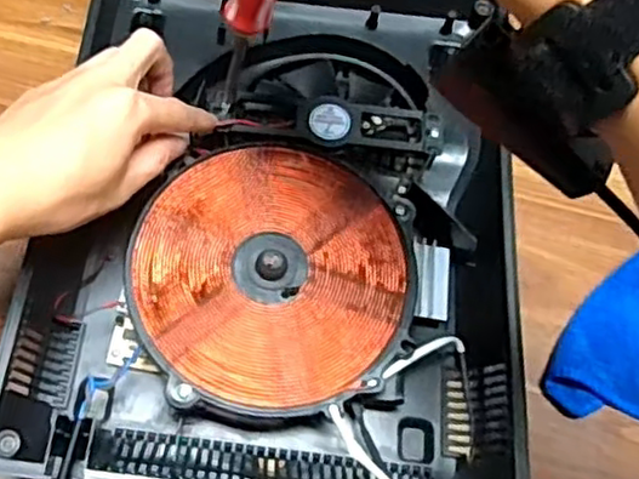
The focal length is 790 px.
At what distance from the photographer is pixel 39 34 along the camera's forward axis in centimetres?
54.8

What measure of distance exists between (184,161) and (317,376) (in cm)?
15.0

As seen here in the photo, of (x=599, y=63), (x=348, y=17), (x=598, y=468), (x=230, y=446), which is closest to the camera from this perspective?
(x=599, y=63)

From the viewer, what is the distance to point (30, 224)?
1.201 ft

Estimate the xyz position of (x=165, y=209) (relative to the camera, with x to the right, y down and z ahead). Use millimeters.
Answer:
(-89, -17, 448)

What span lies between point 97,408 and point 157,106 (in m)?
0.172

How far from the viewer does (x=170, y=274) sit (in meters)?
0.433

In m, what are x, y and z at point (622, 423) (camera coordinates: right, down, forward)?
(0.173, 0.105, 0.481)

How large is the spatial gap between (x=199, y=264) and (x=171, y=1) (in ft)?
0.680

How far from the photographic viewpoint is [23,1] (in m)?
0.558

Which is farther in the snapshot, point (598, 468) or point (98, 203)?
point (598, 468)

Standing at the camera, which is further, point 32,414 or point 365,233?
point 365,233

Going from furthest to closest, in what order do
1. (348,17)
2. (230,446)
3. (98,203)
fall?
(348,17), (230,446), (98,203)

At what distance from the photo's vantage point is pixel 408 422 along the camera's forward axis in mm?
456

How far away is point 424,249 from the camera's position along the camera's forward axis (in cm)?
47.1

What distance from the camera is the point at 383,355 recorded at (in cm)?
43.0

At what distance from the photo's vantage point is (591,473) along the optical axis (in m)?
0.475

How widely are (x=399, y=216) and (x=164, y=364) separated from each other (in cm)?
15.7

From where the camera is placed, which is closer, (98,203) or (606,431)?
(98,203)

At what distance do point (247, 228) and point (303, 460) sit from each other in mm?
130

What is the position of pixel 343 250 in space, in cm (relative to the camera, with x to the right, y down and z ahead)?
(1.3, 0.6, 44.8)

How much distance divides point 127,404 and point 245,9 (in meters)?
0.226

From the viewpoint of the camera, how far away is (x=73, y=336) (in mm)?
444
